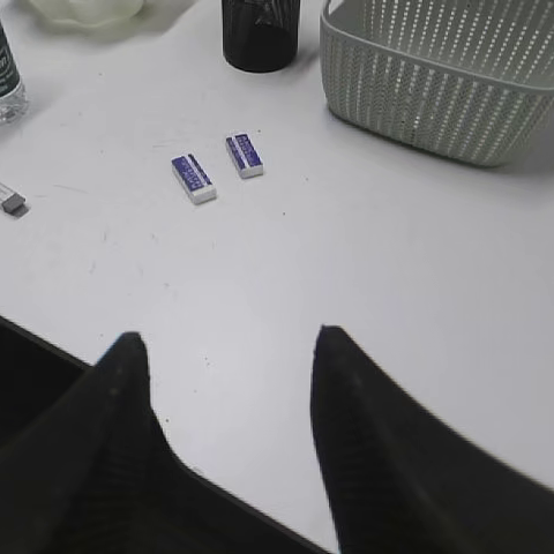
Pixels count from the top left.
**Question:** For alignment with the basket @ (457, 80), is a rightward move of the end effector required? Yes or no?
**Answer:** Yes

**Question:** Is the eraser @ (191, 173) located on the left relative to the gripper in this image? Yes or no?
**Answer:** Yes

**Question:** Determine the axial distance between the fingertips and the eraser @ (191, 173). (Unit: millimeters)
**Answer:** 353 mm or so.

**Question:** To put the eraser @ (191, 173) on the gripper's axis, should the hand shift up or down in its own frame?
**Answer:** Move down.

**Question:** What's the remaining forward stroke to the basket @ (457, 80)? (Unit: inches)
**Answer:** Still 13.1 in.

